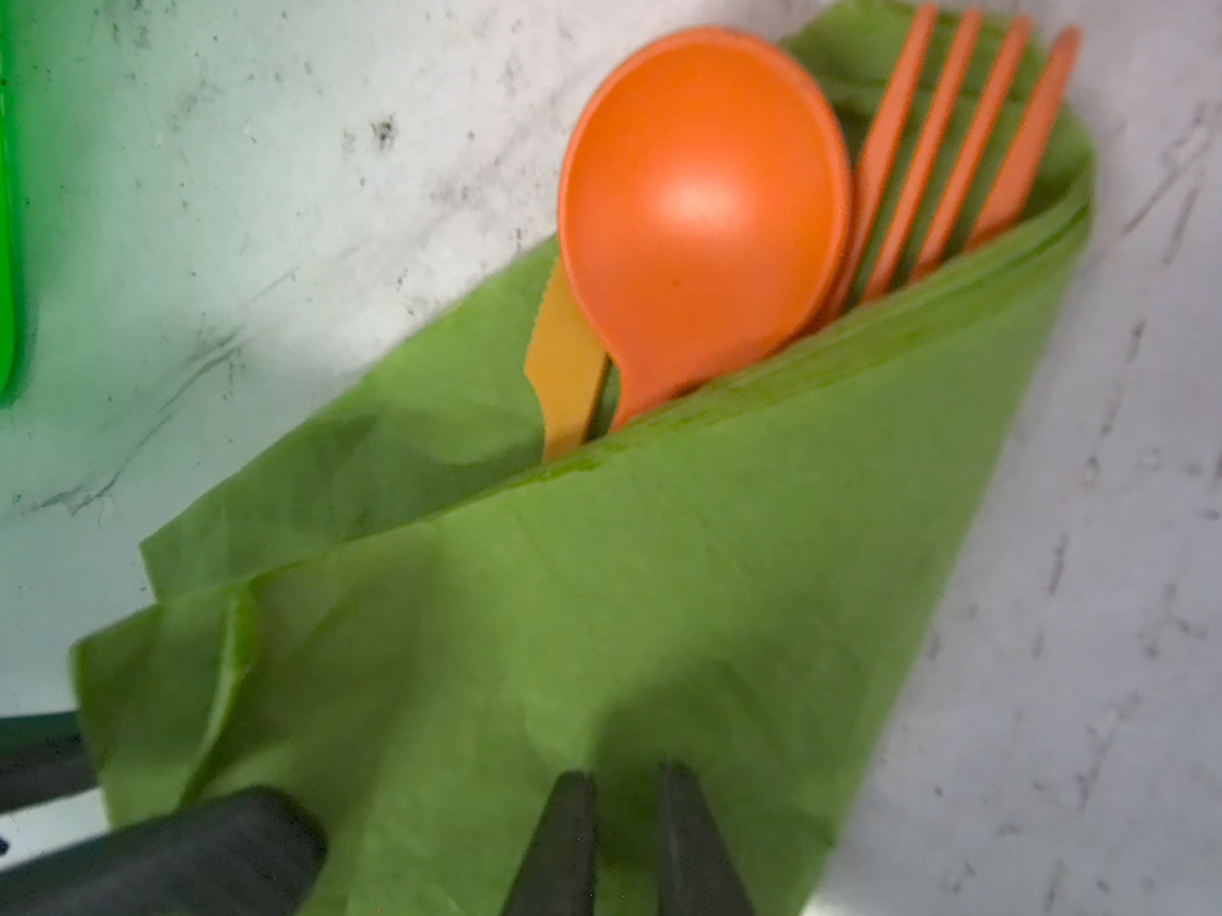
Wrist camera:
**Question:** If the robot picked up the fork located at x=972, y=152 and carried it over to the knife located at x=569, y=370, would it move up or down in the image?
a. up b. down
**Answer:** b.

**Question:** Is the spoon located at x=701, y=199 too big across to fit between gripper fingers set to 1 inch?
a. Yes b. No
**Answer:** a.

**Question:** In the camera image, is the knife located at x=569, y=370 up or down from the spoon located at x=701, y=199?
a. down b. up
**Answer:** a.

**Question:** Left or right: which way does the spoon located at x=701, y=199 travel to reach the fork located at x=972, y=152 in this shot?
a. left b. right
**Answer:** b.

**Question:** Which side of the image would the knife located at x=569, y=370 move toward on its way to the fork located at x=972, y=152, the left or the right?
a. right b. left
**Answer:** a.

